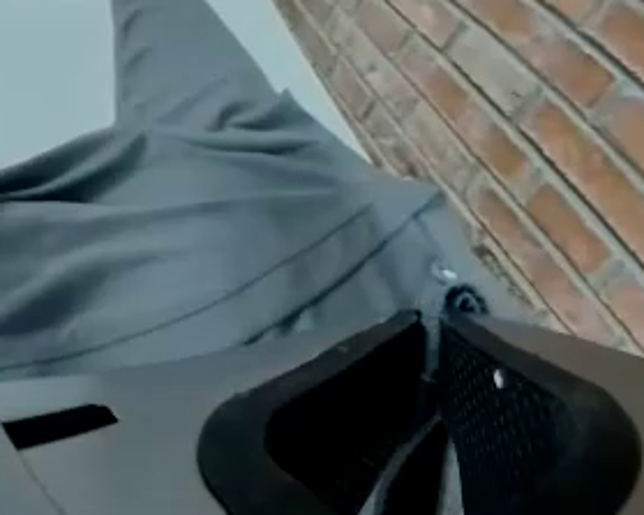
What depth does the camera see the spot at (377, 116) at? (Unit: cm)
47 centimetres
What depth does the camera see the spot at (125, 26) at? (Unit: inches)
16 inches
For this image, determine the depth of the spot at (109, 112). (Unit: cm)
33 centimetres
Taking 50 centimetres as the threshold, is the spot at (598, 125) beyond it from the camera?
No
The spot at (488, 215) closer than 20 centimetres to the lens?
No
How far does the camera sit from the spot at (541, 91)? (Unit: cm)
26 centimetres
